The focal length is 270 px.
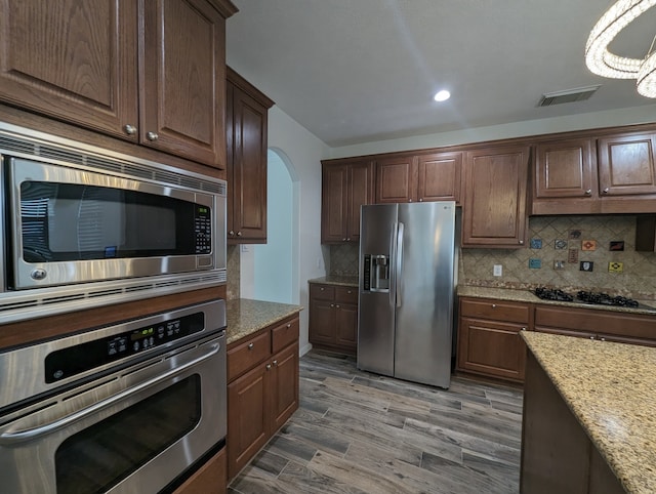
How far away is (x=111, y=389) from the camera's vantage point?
90cm

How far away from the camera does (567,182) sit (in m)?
2.64

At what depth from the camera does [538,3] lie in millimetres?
1471

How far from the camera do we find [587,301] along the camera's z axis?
2.54m

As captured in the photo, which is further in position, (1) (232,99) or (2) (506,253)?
(2) (506,253)

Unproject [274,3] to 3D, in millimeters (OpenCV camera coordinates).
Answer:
(-297, -1343, 1507)

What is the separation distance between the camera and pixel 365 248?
296 centimetres

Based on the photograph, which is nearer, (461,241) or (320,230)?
(461,241)

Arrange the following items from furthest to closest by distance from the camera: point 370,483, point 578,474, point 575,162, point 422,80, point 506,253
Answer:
point 506,253 → point 575,162 → point 422,80 → point 370,483 → point 578,474

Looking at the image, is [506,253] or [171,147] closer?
[171,147]

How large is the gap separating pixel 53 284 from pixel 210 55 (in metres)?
1.14

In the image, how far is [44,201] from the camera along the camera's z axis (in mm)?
750

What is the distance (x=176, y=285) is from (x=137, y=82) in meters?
0.76

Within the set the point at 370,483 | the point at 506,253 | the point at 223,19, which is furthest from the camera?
the point at 506,253

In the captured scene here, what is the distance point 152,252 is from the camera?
103 cm

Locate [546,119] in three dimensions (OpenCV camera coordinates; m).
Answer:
(2.30, -1.34, 2.87)

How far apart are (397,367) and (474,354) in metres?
0.79

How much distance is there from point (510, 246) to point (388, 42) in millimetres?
2269

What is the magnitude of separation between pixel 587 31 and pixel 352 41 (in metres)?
1.42

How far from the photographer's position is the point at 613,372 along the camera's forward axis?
3.46 ft

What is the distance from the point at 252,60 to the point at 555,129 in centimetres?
304

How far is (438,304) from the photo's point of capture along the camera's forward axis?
2.67 m

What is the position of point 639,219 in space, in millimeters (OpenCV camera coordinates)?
(3022, -264, 2654)
